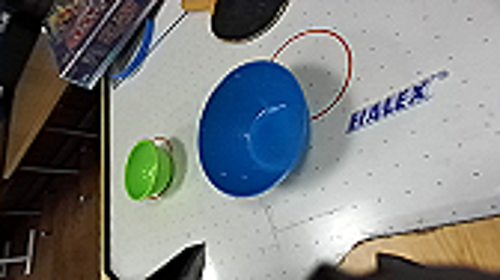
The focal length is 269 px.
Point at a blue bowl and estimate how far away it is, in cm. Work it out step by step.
Location: (251, 129)
Endpoints: (201, 128), (308, 128)
Span in pixels = 308 - 201 = 107 px
Physical span ≈ 13.9 cm
Distance = focal length × physical span / span in pixels = 269 × 13.9 / 107 = 34.9 cm
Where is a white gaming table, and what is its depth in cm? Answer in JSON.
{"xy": [421, 168], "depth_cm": 23.9}
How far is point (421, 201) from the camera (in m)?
0.234
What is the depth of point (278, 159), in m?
0.342
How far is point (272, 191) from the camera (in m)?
0.339
